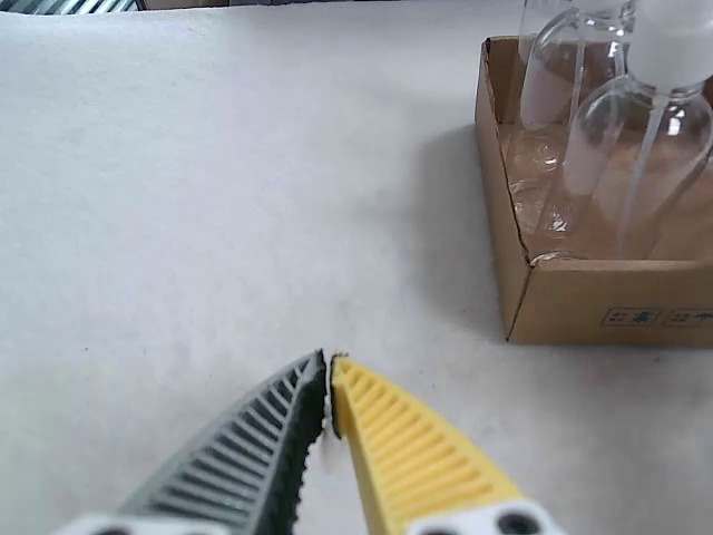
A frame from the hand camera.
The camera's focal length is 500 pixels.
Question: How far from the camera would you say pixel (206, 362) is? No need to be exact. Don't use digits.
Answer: twenty-two centimetres

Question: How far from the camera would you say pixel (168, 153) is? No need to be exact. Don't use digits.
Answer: thirty centimetres

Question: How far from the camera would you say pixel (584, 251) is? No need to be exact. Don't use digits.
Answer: twenty-two centimetres

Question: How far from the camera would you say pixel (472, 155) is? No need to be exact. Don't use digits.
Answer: twenty-seven centimetres

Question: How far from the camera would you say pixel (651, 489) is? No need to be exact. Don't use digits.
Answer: seventeen centimetres

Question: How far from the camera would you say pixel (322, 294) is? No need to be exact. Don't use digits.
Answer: twenty-three centimetres

